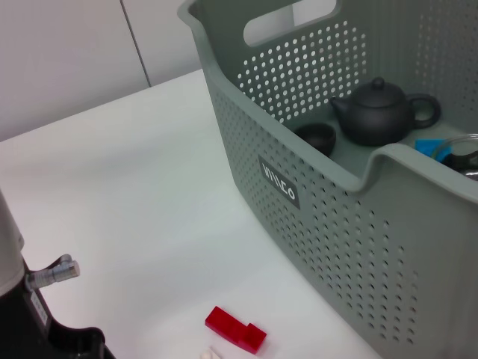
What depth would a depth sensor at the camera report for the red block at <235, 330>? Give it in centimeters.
about 35.4 cm
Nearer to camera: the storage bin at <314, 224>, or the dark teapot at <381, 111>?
the storage bin
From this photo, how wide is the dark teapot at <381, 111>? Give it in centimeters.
about 9.3 cm
